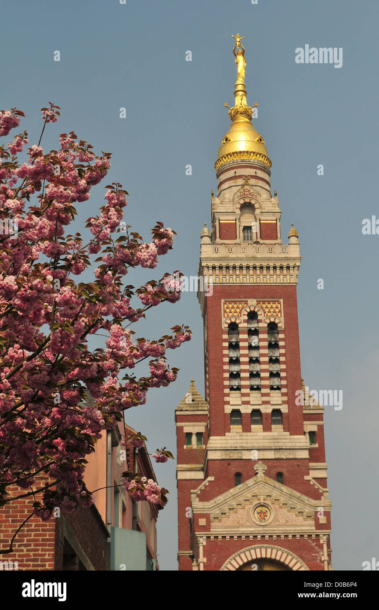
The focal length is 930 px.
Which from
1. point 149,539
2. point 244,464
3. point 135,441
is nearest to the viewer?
point 135,441

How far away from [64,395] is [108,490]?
50.4 ft

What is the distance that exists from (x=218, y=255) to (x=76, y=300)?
59.3m

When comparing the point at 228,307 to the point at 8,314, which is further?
the point at 228,307

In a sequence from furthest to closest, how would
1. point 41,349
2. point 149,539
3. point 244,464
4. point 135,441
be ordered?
point 244,464 > point 149,539 > point 135,441 > point 41,349

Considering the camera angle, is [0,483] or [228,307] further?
[228,307]

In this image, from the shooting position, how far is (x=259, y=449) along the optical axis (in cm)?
6738

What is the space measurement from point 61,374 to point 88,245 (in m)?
2.44

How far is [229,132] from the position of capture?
262 feet

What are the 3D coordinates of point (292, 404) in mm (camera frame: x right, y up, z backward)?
(7576, -7334, -68812)

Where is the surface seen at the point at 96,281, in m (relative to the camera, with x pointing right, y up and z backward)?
(-1.42, 0.37, -14.24)

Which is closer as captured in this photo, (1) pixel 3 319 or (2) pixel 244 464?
(1) pixel 3 319

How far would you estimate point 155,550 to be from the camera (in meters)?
56.5

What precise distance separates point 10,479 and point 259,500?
4924cm

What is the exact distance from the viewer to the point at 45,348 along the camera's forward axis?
13500 millimetres

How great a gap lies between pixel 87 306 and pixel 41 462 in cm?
313

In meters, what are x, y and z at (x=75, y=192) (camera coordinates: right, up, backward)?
(-1.82, 1.79, -14.91)

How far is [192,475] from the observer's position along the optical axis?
7581 centimetres

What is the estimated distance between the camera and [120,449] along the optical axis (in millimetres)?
32719

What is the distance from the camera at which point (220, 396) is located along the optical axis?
69.0 m

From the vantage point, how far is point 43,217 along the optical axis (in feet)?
45.5

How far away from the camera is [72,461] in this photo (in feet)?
45.9

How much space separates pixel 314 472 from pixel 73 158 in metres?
61.9
